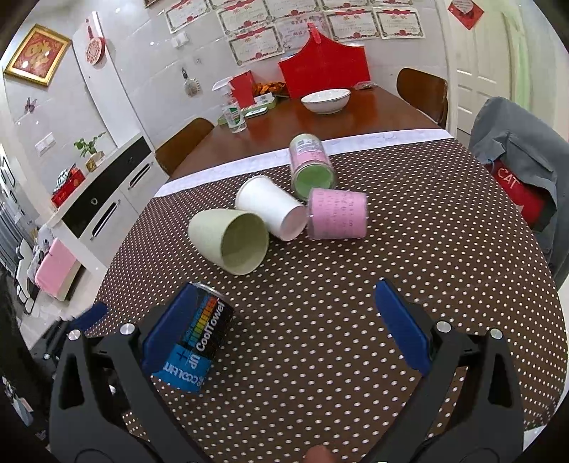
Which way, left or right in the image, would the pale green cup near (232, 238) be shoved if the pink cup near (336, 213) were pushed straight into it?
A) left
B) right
A

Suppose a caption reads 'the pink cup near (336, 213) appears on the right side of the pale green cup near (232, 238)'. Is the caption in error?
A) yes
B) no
B

